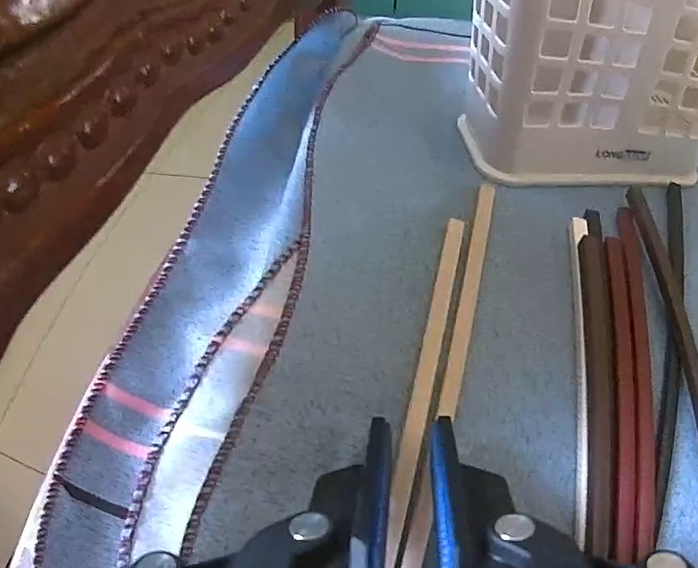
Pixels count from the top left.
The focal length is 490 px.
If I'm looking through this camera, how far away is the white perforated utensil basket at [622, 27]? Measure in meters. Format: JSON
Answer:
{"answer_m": 0.164}
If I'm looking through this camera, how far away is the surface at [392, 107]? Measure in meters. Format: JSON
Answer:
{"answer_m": 0.252}
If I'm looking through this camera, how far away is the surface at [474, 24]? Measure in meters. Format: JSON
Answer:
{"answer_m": 0.214}
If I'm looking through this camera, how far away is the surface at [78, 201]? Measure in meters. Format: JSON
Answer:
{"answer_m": 0.112}
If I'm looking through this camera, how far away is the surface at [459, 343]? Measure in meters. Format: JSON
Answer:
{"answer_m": 0.162}
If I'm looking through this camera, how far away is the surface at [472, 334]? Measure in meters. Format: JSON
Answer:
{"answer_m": 0.165}
